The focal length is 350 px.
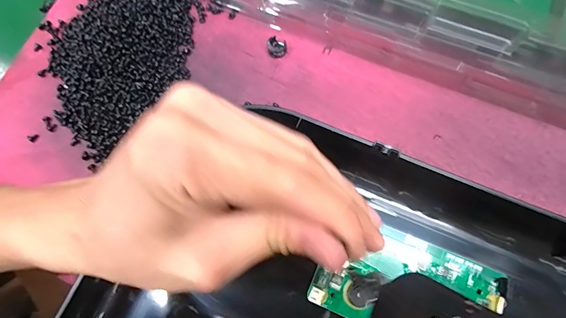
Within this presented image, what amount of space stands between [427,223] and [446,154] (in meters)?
0.05

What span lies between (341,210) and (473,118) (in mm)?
178

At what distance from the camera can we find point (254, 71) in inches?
10.49

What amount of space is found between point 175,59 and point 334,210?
0.20 meters

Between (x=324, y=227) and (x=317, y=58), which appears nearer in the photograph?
(x=324, y=227)

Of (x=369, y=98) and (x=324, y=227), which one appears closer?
(x=324, y=227)

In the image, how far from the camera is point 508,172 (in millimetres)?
238

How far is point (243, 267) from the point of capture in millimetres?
131

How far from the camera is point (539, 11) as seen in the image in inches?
8.77

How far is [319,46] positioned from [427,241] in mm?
159

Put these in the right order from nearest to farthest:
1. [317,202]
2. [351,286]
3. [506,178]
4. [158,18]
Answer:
[317,202] → [351,286] → [506,178] → [158,18]

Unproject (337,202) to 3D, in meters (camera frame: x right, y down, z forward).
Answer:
(0.019, 0.015, 0.122)

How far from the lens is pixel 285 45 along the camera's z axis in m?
0.27

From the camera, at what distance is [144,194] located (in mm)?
115

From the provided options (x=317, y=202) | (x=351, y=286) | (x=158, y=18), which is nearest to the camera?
(x=317, y=202)

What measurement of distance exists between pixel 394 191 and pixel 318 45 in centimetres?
12.5

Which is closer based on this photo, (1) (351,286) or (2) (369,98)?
(1) (351,286)

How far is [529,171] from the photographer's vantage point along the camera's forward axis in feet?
0.78

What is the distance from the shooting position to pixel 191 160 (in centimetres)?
10.9

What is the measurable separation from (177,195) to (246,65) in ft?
0.58

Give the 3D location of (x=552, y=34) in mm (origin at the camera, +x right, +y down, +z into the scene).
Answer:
(166, -77, 216)

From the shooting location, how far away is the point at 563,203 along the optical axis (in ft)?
0.75

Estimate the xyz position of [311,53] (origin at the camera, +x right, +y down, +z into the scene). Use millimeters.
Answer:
(22, -82, 269)
